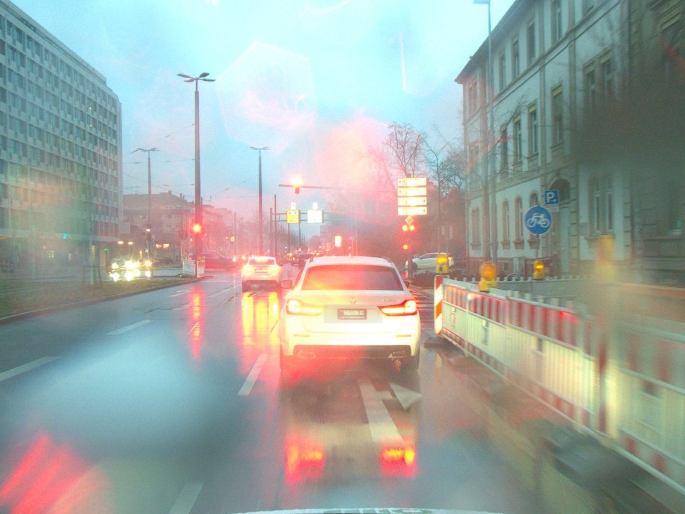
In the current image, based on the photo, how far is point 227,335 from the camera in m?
7.72

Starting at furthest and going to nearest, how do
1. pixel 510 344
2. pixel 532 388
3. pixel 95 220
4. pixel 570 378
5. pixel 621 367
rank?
pixel 95 220 > pixel 510 344 > pixel 532 388 > pixel 570 378 > pixel 621 367

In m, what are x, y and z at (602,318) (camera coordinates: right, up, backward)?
(1.99, -0.45, -5.30)

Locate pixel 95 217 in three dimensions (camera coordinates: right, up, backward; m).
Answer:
(-11.12, 1.68, -31.15)

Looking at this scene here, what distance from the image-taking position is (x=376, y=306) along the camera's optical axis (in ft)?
26.3

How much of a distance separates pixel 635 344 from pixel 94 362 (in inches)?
293

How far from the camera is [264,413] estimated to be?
778 centimetres

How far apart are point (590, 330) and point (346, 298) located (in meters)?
3.12

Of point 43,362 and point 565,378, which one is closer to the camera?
point 565,378

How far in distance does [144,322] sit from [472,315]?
27.7ft

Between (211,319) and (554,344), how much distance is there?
12.0 ft

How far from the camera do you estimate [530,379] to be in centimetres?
707

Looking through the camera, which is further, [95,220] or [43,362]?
[95,220]

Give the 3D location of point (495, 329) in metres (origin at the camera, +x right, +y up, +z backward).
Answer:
(1.90, -0.86, -8.59)

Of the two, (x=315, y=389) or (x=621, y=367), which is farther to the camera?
(x=315, y=389)

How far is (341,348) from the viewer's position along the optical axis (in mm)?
7933

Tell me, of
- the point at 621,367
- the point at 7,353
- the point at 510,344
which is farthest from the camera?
the point at 7,353

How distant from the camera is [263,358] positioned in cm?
786

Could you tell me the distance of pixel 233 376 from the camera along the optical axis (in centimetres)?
797

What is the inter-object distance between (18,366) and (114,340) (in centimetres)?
282

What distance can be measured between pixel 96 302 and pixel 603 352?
1895 cm

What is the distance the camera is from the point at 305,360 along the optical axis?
7915 millimetres

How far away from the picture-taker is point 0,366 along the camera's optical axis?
9353mm
